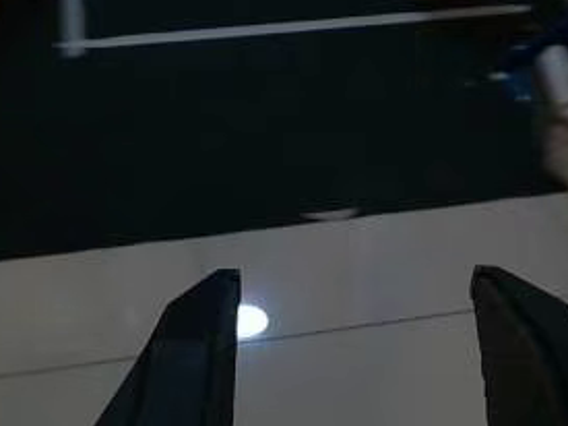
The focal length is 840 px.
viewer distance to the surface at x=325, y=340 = 103.4 cm
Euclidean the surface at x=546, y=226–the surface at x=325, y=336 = 37.5 cm
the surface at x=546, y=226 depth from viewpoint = 118.8 cm
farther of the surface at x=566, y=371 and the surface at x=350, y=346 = the surface at x=350, y=346
